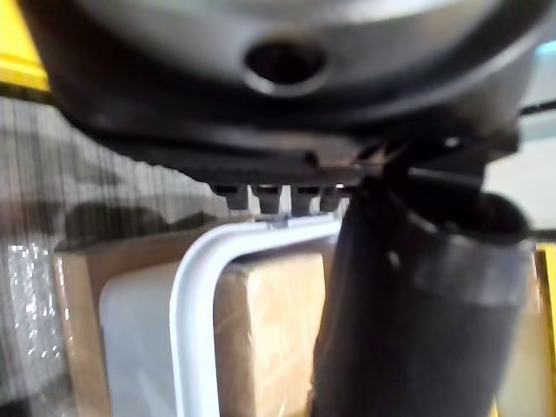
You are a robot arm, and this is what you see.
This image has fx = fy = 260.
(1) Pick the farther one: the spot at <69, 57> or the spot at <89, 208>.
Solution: the spot at <89, 208>
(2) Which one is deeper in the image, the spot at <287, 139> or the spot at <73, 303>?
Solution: the spot at <73, 303>
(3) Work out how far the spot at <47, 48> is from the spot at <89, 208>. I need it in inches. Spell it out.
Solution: twenty-eight inches
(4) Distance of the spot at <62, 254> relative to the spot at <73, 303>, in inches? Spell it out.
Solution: four inches
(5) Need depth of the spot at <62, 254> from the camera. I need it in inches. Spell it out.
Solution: twenty inches
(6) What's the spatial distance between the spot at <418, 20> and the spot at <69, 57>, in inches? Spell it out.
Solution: two inches
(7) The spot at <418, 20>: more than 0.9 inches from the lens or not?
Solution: yes
